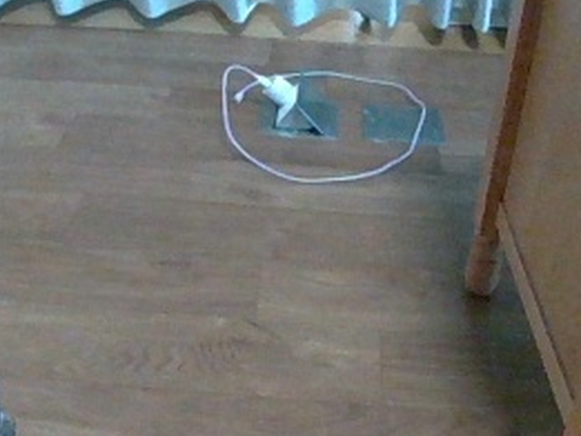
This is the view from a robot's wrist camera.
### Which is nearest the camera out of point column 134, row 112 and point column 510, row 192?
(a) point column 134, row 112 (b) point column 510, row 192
b

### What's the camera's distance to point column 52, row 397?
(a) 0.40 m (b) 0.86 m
b

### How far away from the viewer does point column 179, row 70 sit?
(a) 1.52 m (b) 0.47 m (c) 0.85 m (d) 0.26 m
a

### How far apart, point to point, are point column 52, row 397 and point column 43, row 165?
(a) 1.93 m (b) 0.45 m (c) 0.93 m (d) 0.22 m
b

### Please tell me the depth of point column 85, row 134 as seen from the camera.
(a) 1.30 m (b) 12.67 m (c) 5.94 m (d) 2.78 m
a

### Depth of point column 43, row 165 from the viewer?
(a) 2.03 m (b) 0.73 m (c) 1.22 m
c

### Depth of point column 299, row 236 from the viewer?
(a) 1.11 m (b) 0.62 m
a

